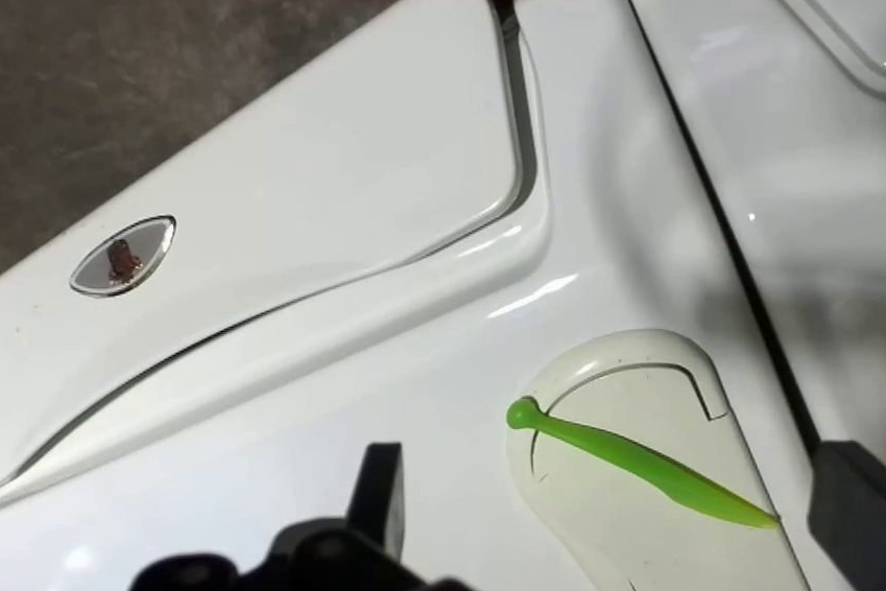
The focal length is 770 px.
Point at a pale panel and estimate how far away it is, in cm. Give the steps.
Pixel: (714, 590)
Edges: (568, 551), (758, 470)
Apparent size = sqrt((758 - 568)^2 + (551 - 470)^2) = 207 px
Actual size ≈ 12.7 cm
Distance = focal length * actual size / apparent size = 770 * 12.7 / 207 = 47.2 cm
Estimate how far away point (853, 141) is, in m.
0.370
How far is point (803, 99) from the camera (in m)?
0.373
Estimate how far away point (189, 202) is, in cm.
46.8
